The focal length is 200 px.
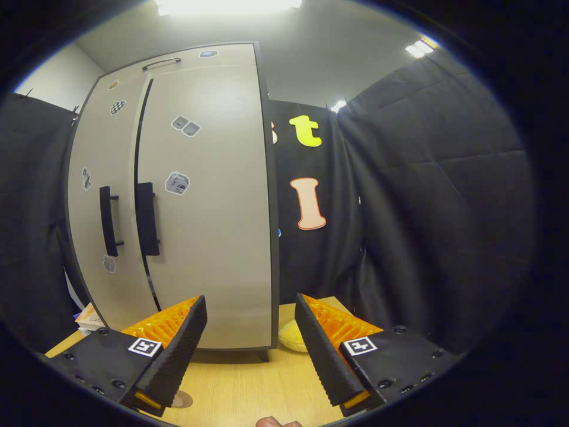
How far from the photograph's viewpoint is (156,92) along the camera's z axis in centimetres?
24.3

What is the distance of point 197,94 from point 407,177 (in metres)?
0.859

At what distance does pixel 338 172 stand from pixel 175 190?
1027mm

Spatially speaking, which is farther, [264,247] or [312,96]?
[312,96]

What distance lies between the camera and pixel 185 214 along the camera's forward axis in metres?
0.285

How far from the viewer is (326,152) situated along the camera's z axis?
45.19 inches

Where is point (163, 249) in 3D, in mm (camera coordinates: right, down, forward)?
(-209, 72, 275)

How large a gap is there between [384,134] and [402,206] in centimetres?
41.7

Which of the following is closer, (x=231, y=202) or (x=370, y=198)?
(x=231, y=202)

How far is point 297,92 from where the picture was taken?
1.197 m

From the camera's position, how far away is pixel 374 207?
0.964 m

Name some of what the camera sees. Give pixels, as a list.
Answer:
- light wooden tabletop [237, 391]

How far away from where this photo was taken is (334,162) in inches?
45.02

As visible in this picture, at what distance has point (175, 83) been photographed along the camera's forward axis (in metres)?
0.255

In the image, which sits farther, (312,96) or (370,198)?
(312,96)

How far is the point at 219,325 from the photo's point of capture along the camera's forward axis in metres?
0.336

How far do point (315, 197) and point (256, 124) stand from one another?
766 mm

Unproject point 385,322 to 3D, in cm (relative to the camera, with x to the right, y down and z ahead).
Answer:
(60.6, 67.0, 78.2)
